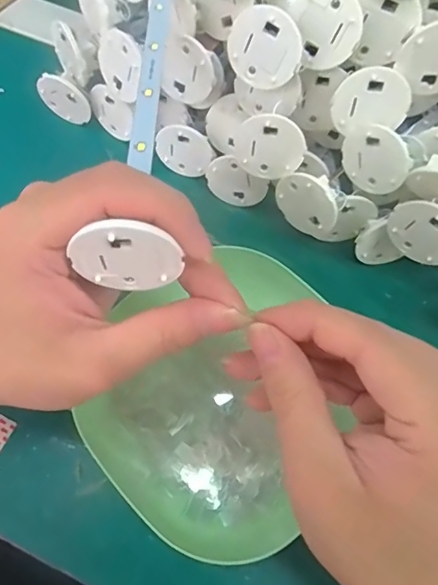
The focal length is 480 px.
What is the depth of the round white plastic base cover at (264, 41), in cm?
24.3
